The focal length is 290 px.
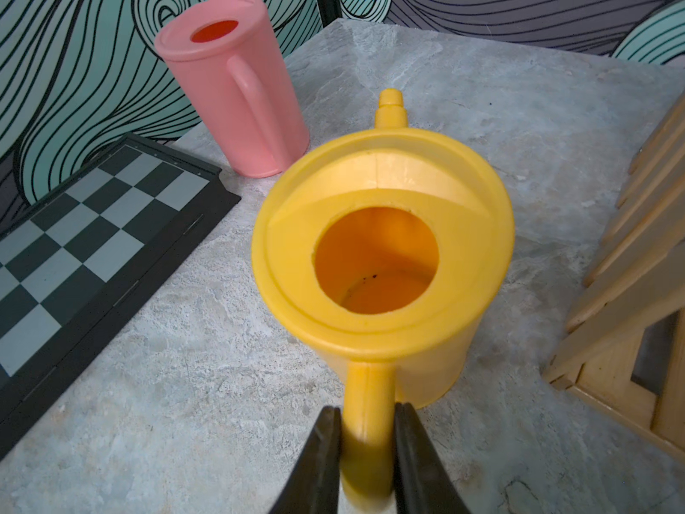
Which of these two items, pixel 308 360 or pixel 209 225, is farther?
pixel 209 225

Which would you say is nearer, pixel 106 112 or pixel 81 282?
pixel 81 282

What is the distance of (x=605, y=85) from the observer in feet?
0.875

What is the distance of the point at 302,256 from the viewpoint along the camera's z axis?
0.108 metres

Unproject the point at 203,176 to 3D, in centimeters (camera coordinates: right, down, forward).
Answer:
(-12.4, -6.8, 26.8)

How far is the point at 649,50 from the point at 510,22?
154 mm

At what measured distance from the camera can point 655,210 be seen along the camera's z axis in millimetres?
129

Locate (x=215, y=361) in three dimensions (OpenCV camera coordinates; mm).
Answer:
(-89, 69, 211)

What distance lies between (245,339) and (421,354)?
0.161m

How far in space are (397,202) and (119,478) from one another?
0.747 ft

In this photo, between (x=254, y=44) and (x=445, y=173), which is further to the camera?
(x=254, y=44)

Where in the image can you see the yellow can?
(383, 267)

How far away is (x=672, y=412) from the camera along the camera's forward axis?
5.19 inches

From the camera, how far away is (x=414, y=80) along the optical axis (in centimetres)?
32.7

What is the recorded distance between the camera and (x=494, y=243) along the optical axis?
9.1cm

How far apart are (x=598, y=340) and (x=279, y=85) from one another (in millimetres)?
273

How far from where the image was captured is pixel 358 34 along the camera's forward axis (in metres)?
0.402

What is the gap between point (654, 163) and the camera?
0.166 metres
